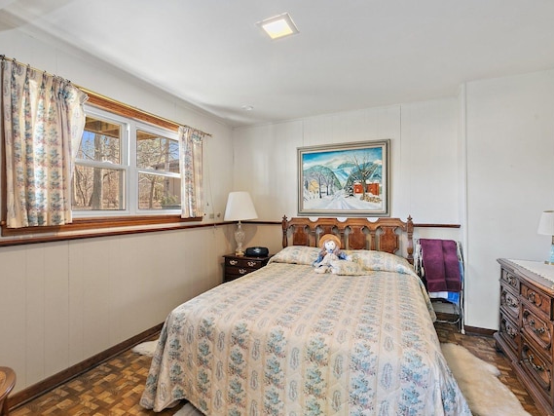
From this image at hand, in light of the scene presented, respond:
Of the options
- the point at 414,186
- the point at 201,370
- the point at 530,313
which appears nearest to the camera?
the point at 201,370

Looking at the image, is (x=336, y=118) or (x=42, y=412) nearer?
(x=42, y=412)

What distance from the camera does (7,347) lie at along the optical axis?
5.79 feet

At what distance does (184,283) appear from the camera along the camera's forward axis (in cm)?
324

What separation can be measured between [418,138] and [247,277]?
99.3 inches

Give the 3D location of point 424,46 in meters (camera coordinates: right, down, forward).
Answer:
(1.12, -1.23, 2.18)

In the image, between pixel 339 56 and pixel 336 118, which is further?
pixel 336 118

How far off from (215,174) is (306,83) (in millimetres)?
1761

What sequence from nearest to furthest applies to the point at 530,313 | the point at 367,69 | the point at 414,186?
the point at 530,313 < the point at 367,69 < the point at 414,186

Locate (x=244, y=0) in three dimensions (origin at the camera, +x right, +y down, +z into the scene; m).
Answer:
(-0.19, -1.21, 1.65)

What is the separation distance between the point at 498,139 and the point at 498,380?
2080 millimetres

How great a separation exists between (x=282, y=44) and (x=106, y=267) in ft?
7.54

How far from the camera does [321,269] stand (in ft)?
9.51

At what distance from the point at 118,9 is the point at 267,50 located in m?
1.02

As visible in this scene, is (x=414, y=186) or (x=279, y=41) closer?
(x=279, y=41)

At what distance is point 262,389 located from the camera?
5.00 feet

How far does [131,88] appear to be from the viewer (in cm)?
267

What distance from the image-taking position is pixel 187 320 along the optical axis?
1778 mm

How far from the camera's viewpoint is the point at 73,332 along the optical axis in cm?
214

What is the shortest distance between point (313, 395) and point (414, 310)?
858 millimetres

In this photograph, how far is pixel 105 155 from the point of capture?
8.29 feet

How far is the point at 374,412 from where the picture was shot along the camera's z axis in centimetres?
132

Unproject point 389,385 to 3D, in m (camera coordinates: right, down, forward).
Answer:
(0.52, 0.82, 1.32)
